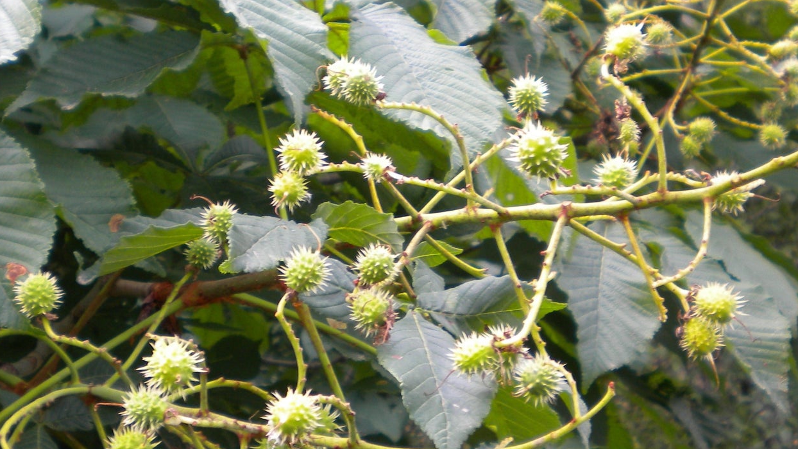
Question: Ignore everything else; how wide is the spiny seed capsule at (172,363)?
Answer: 2.3 centimetres, roughly.

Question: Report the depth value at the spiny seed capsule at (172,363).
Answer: The depth is 46.8 centimetres.

